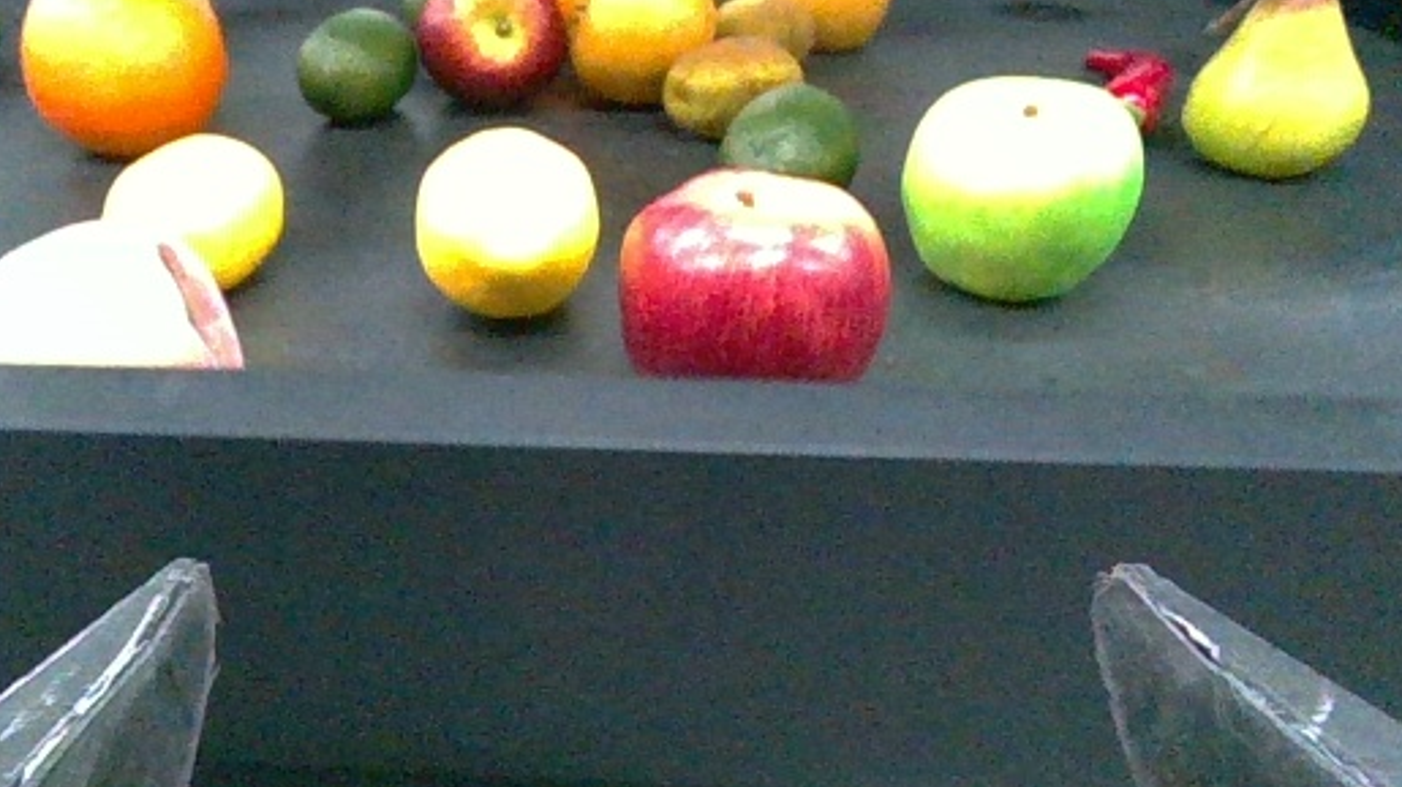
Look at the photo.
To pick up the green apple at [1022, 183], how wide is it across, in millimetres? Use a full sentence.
For the green apple at [1022, 183], the width is 85 mm.

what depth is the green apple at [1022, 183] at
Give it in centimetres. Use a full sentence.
The green apple at [1022, 183] lies at roughly 38.1 cm from the camera.

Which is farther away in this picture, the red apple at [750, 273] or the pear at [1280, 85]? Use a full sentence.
Of the red apple at [750, 273] and the pear at [1280, 85], the one sitting further away is the pear.

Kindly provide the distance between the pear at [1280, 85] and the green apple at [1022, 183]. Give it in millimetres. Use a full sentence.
Taking depth into account, the pear at [1280, 85] and the green apple at [1022, 183] are 218 mm apart.

